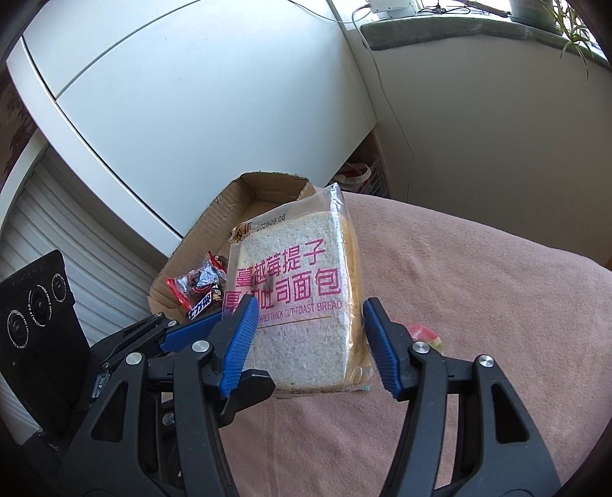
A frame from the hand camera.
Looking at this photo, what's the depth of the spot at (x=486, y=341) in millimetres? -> 147 millimetres.
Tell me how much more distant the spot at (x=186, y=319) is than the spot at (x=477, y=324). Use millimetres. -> 124 millimetres.
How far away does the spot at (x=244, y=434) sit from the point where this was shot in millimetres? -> 179 millimetres.
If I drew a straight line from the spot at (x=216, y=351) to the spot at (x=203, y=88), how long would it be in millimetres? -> 385 millimetres.
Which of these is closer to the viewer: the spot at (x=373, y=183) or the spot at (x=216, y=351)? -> The spot at (x=216, y=351).
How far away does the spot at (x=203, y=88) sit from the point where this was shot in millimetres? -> 293 millimetres.
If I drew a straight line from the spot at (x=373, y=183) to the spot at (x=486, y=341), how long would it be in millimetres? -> 707 millimetres.
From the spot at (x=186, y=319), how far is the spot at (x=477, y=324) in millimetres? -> 344 millimetres.
